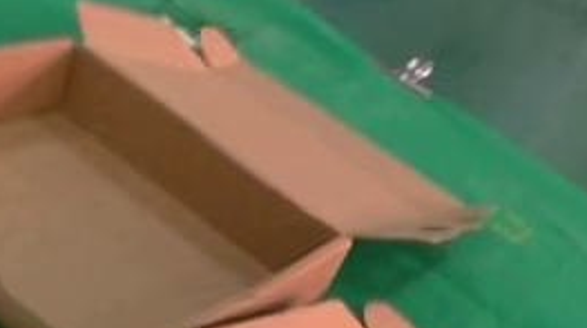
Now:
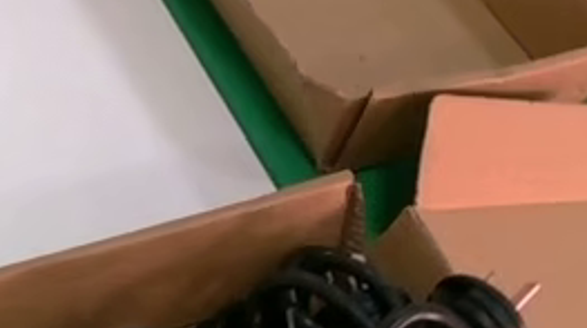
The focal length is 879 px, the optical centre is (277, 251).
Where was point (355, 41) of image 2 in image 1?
[108, 291]
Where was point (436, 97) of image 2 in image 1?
out of view
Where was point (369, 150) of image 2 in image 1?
out of view
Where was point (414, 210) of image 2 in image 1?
out of view
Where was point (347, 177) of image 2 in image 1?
out of view
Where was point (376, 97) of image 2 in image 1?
out of view
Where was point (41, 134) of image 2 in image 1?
out of view
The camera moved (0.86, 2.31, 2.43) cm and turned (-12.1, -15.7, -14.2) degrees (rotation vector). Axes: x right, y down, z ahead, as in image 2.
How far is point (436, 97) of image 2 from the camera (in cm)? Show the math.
In image 1: out of view, so can't triangulate
Depth ≈ 36.2 cm
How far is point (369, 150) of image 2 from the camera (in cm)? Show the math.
In image 1: out of view, so can't triangulate
Depth ≈ 39.5 cm
